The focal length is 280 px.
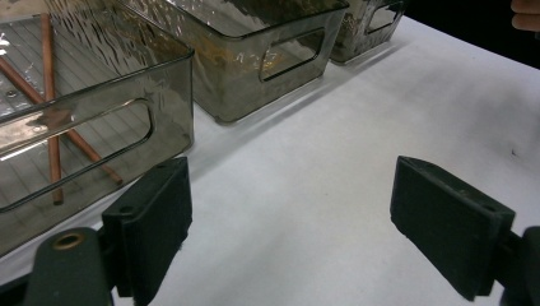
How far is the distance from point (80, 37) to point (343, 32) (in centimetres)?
27.2

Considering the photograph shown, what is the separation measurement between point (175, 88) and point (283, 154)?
9.7 centimetres

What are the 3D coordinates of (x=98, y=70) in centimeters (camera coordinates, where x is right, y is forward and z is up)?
(-15.5, 24.9, 7.5)

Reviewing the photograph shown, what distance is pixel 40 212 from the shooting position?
0.139m

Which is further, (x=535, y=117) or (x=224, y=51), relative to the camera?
(x=535, y=117)

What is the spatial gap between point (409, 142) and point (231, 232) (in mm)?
188

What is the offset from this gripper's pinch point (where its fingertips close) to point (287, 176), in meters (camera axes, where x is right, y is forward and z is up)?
(0.003, 0.093, -0.010)

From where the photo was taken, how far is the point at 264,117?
24.7 cm

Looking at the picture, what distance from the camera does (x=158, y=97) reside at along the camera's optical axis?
6.03 inches

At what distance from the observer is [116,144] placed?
0.642ft

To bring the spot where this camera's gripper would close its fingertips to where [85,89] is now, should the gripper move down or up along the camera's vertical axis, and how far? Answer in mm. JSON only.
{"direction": "up", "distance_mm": 35}

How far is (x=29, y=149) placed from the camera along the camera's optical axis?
182mm

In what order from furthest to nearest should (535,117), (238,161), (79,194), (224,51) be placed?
(535,117) > (238,161) > (224,51) > (79,194)

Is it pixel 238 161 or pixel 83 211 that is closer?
pixel 83 211

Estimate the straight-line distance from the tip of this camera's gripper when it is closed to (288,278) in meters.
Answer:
0.076

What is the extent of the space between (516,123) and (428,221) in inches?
13.34

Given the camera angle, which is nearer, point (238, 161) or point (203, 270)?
point (203, 270)

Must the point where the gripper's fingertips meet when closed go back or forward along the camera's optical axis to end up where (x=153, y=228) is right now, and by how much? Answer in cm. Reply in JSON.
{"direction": "back", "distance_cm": 4.4}

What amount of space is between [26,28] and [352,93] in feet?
1.121

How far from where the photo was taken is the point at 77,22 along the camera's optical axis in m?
0.255

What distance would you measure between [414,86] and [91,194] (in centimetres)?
34.5

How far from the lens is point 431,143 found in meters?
0.263

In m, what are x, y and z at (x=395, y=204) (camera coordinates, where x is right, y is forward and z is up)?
(0.043, 0.094, -0.017)

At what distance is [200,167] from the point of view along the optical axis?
0.651ft

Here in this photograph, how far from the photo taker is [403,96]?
314 mm

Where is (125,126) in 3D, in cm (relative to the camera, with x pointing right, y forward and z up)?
(-11.0, 20.9, 2.0)

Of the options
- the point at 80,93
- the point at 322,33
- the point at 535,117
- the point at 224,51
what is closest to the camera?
the point at 80,93
